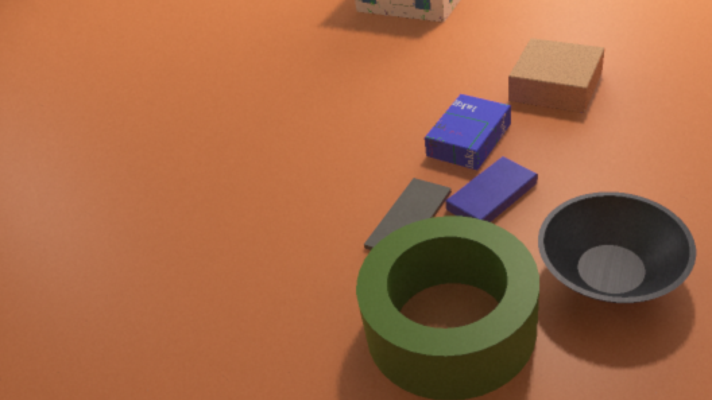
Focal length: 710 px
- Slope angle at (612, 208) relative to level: 49 deg
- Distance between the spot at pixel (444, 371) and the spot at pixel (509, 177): 20.2 cm
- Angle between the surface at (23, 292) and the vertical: 90 deg
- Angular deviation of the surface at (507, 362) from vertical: 0 deg
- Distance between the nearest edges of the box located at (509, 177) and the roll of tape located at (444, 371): 3.5 cm
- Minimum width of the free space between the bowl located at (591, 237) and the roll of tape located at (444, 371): 1.1 cm
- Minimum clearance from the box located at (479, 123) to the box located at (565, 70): 3.2 cm
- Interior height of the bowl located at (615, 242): 2.6 cm
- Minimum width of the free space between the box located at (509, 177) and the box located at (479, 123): 1.2 cm
